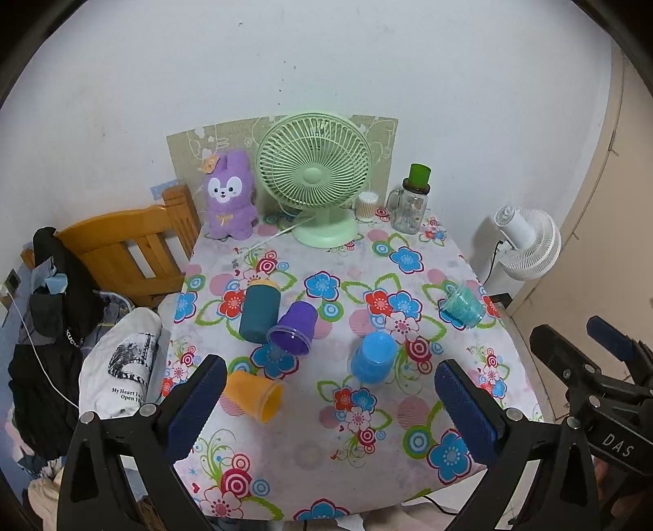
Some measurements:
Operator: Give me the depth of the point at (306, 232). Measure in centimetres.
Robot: Approximately 62.0 cm.
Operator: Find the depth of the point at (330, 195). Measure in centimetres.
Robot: It's roughly 46.2 cm from the lens.
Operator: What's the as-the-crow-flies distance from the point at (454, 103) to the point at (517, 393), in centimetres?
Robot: I'd say 73.9 cm.
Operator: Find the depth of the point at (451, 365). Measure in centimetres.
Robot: The camera is 9.9 cm from the point at (451, 365).
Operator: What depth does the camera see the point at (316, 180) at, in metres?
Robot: I'd estimate 0.428 m.
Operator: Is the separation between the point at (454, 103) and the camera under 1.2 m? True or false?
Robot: True.
